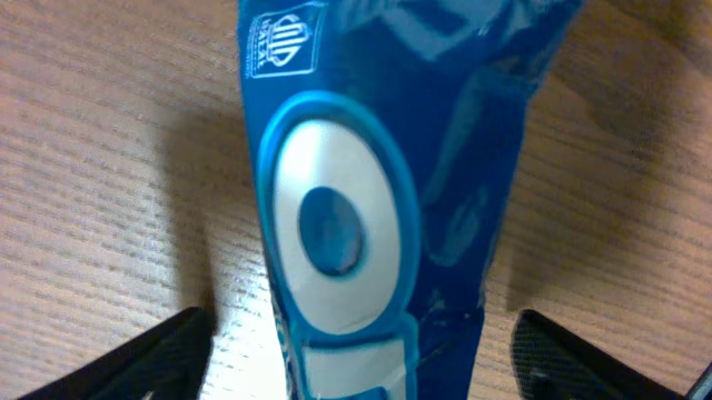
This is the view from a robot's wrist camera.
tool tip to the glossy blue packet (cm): 7
